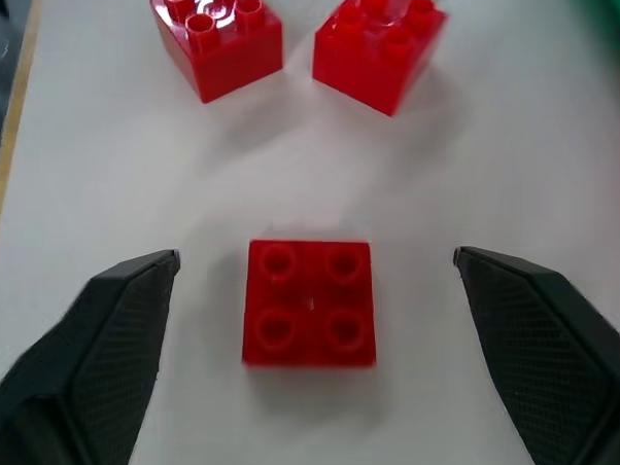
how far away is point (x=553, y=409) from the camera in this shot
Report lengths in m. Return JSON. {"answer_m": 0.067}
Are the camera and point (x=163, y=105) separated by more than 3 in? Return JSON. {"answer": true}
